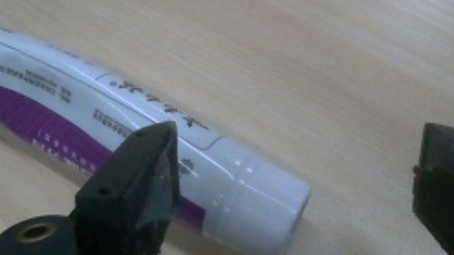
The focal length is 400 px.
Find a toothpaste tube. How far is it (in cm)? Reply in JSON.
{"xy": [72, 107], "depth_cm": 12.7}
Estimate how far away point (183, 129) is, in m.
0.12
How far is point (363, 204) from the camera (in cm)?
13.9
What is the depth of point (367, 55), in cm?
17.2
